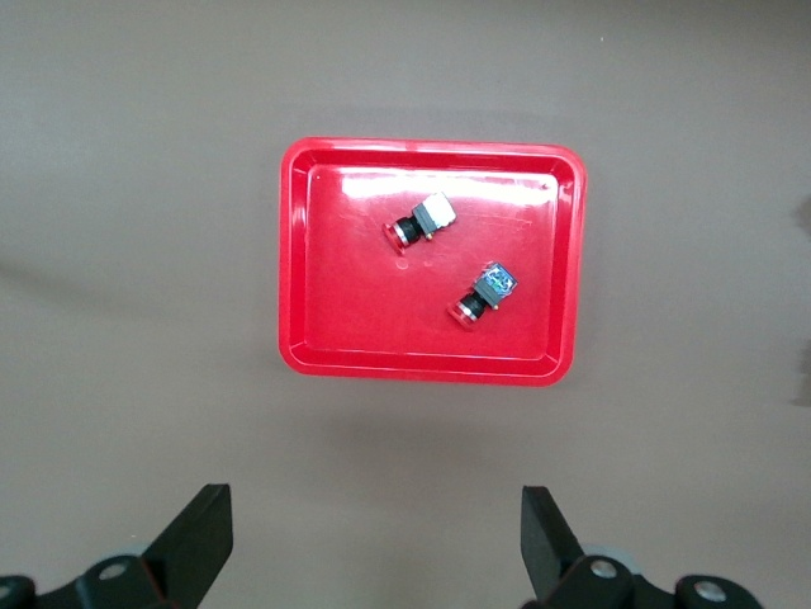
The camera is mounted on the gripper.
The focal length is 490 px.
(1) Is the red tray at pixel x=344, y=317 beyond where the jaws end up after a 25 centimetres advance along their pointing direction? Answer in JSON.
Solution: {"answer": true}
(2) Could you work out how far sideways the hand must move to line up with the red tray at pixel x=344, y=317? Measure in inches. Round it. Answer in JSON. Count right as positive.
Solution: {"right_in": -3}
